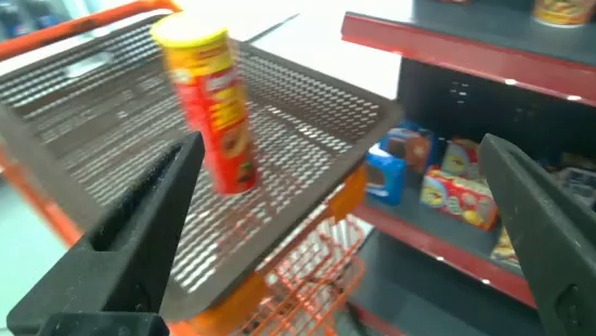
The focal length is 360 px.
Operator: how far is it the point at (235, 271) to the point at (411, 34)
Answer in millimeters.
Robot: 390 mm
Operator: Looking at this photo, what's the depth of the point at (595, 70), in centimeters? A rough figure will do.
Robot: 39 cm
